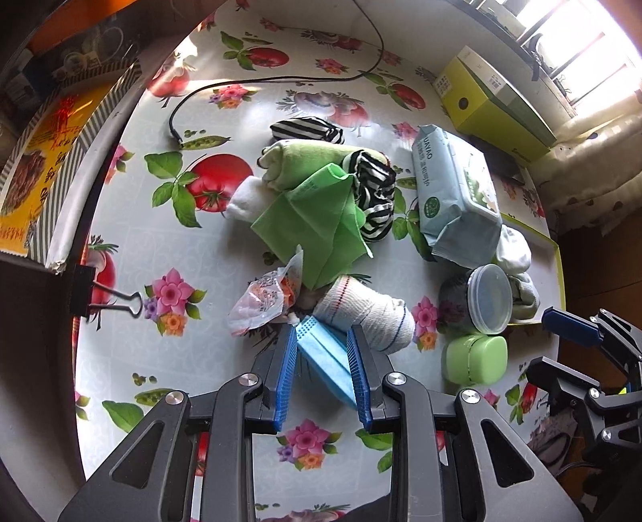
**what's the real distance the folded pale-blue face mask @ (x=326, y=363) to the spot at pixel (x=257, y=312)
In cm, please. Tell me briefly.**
Around 6.3 centimeters, point to point.

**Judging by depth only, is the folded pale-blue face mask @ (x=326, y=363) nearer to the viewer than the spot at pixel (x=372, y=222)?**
Yep

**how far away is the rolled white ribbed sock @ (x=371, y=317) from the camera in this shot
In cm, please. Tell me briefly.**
17.9 centimeters.

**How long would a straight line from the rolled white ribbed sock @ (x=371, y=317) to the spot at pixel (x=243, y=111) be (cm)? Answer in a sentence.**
My estimate is 26.5 centimeters.

